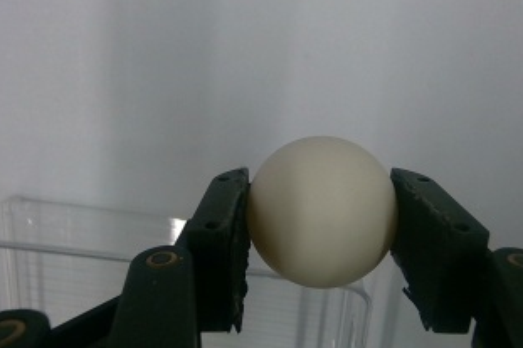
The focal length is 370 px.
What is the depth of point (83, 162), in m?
0.26
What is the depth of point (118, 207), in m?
0.27
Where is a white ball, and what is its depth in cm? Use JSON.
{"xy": [322, 210], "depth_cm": 7.5}
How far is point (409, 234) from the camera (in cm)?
7.8
